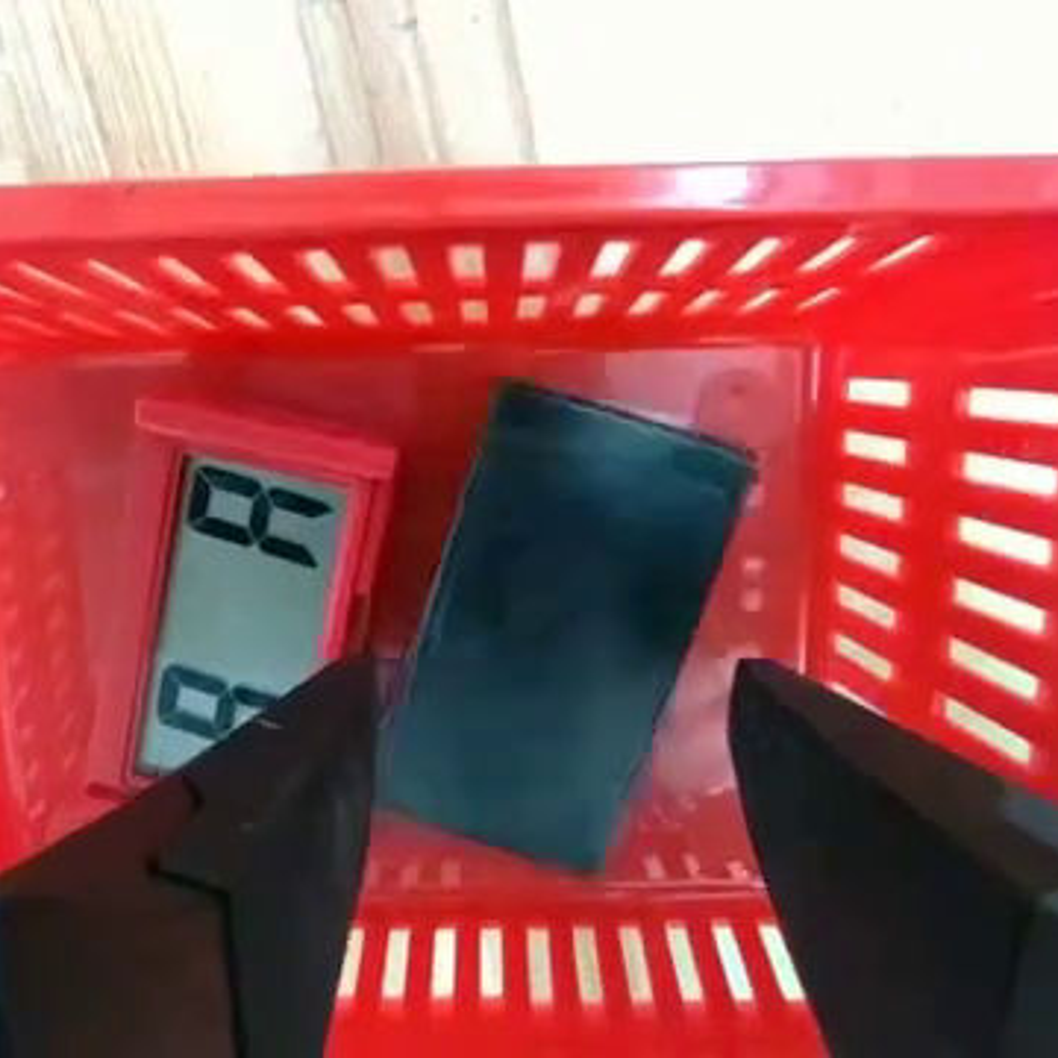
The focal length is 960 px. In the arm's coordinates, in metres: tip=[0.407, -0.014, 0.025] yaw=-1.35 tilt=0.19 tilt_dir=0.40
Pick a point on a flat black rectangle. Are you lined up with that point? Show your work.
Flat black rectangle: pixel (559, 621)
Where the gripper would land: (553, 656)
Gap right in the image ~ 0.001 m
Gap up in the image ~ 0.004 m
Image right, in the arm's axes = (cos(yaw), sin(yaw)) = (cos(-1.35), sin(-1.35)) = (0.219, -0.976)
Image up, in the arm's axes = (-sin(yaw), cos(yaw)) = (0.976, 0.219)
Move = gap right * image right + gap up * image up = 0.001 * (0.219, -0.976) + 0.004 * (0.976, 0.219) = (0.004, 0.000) m
Target = tip + move = (0.407, -0.014) + (0.004, 0.000) = (0.411, -0.014) m
Distance to move = sqrt(0.004**2 + 0.000**2) = 0.004 m
Lined up (within 0.02 m)? 0.004 < 0.02, so yes
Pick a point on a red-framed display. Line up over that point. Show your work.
Red-framed display: pixel (236, 601)
Where the gripper would land: (553, 656)
Gap right in the image ~ -0.043 m
Gap up in the image ~ 0.006 m
Image right, in the arm's axes = (cos(yaw), sin(yaw)) = (cos(-1.35), sin(-1.35)) = (0.219, -0.976)
Image up, in the arm's axes = (-sin(yaw), cos(yaw)) = (0.976, 0.219)
Move = gap right * image right + gap up * image up = -0.043 * (0.219, -0.976) + 0.006 * (0.976, 0.219) = (-0.004, 0.043) m
Target = tip + move = (0.407, -0.014) + (-0.004, 0.043) = (0.403, 0.029) m
Distance to move = sqrt((-0.004)**2 + 0.043**2) = 0.043 m
Lined up before the move (within 0.02 m)? 0.043 >= 0.02, so no
